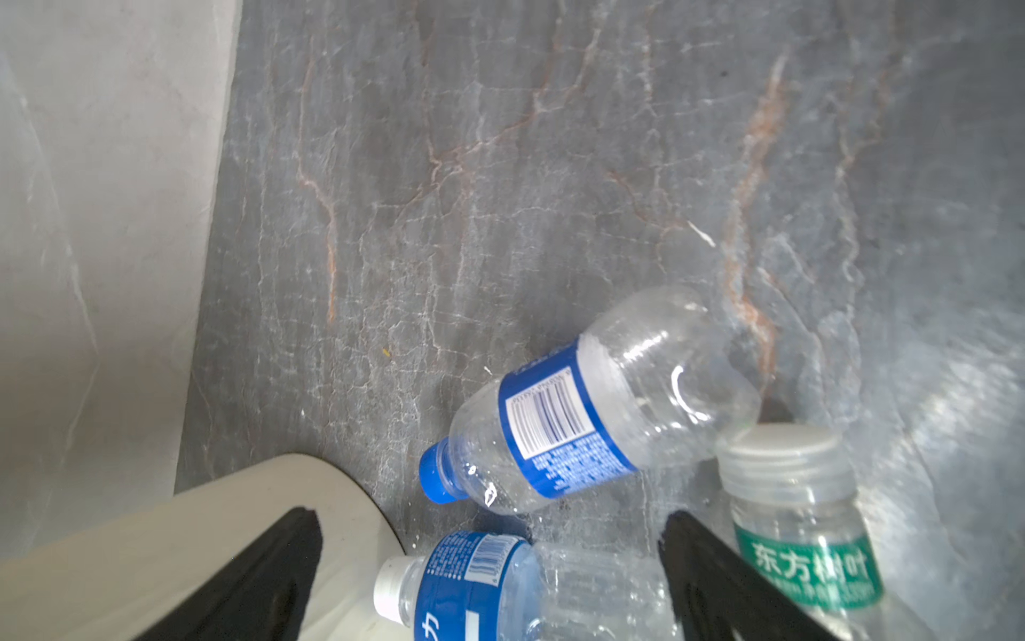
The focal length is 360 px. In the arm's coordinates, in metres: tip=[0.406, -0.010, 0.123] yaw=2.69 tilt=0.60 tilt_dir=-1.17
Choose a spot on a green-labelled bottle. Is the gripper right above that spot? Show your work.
Green-labelled bottle: at (798, 528)
Going straight down, the gripper lands at: (548, 446)
Offset right in the picture ≈ 0.083 m
Offset up in the picture ≈ -0.018 m
Picture right, in the arm's axes = (cos(yaw), sin(yaw)) = (cos(2.69), sin(2.69)) = (-0.900, 0.436)
Picture up, in the arm's axes = (-sin(yaw), cos(yaw)) = (-0.436, -0.900)
Move = offset right · picture right + offset up · picture up = 0.083 · (-0.900, 0.436) + (-0.018) · (-0.436, -0.900) = (-0.067, 0.052) m
Goal = tip + move = (0.406, -0.010) + (-0.067, 0.052) = (0.339, 0.042) m
Distance to move = √((-0.067)² + 0.052²) = 0.085 m
Lined up (within 0.02 m)? 0.085 ≥ 0.02, so no
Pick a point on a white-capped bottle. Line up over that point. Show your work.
White-capped bottle: at (487, 588)
Going straight down, the gripper lands at: (548, 446)
Offset right in the picture ≈ -0.030 m
Offset up in the picture ≈ -0.073 m
Picture right, in the arm's axes = (cos(yaw), sin(yaw)) = (cos(2.69), sin(2.69)) = (-0.900, 0.436)
Picture up, in the arm's axes = (-sin(yaw), cos(yaw)) = (-0.436, -0.900)
Move = offset right · picture right + offset up · picture up = -0.030 · (-0.900, 0.436) + (-0.073) · (-0.436, -0.900) = (0.059, 0.053) m
Goal = tip + move = (0.406, -0.010) + (0.059, 0.053) = (0.465, 0.043) m
Distance to move = √(0.059² + 0.053²) = 0.079 m
Lined up before moving (within 0.02 m)? 0.079 ≥ 0.02, so no
